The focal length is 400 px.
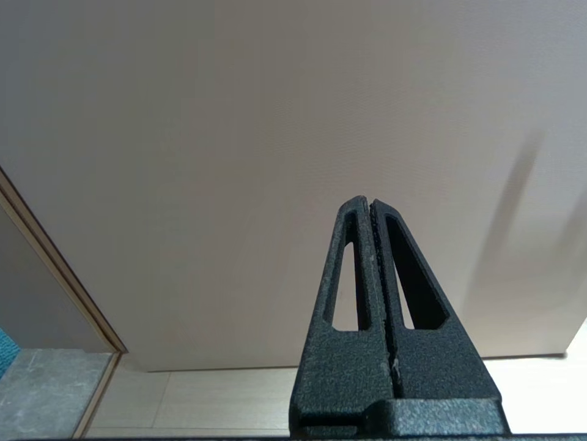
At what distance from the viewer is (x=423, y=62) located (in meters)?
0.446

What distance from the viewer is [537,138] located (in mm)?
497

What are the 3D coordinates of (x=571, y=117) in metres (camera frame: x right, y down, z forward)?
(0.356, -0.132, 0.475)

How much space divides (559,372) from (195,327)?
76.3cm

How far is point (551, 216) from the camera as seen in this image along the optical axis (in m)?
0.577

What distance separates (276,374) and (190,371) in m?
0.194

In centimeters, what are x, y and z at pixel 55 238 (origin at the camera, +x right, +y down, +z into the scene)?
(-37.1, 2.9, 66.3)

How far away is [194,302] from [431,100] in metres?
0.531

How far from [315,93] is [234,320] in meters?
0.470

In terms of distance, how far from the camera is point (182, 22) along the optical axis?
0.441 m

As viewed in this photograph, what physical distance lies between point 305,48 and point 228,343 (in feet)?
1.962

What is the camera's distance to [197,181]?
1.882ft

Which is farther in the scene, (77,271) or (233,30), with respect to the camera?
(77,271)

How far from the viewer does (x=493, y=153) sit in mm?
515

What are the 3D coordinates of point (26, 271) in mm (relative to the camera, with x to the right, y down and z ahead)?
(-486, 94, 775)

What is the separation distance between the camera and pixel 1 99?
1.694 ft

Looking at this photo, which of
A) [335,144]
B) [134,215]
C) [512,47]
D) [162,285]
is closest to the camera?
[512,47]

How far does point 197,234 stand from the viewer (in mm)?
637

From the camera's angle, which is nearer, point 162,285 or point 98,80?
point 98,80

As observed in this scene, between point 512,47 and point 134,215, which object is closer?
point 512,47

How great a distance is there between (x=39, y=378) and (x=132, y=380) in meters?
0.221

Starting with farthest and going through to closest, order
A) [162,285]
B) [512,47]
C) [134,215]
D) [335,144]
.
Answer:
[162,285]
[134,215]
[335,144]
[512,47]

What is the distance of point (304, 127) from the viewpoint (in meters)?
0.508
